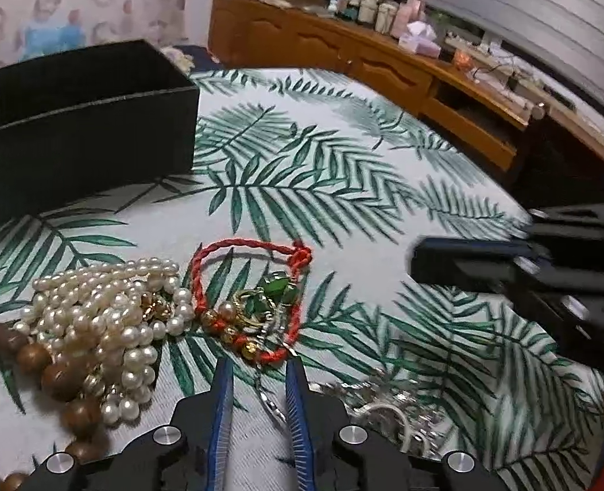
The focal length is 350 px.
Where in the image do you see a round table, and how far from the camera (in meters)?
[376,188], 0.249 meters

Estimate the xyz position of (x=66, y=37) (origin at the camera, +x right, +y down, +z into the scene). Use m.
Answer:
(-1.180, -1.151, 1.317)

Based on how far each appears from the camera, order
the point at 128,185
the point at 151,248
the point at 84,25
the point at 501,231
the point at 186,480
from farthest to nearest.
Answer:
the point at 84,25, the point at 501,231, the point at 128,185, the point at 151,248, the point at 186,480

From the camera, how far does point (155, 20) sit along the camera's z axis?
1.61 meters

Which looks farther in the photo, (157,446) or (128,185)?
(128,185)

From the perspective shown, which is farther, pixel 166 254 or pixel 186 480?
pixel 166 254

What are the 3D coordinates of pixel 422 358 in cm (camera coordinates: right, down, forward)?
(5.9, 5.3, 15.7)

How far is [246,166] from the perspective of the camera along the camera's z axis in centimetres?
22.5

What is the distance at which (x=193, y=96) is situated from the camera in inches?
6.73

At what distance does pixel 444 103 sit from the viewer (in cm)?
110.8

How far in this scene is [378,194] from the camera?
0.24 metres

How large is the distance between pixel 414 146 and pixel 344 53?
3.969 ft

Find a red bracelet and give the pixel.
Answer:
(255, 303)

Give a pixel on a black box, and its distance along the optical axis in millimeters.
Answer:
(83,125), 142 millimeters

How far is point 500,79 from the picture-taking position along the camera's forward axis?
1.18m

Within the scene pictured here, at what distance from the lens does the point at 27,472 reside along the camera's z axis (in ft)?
0.24

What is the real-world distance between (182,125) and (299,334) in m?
0.13

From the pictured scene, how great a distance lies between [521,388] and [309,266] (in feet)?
0.46

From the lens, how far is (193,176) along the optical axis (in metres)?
0.20

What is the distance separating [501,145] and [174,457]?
1197 millimetres
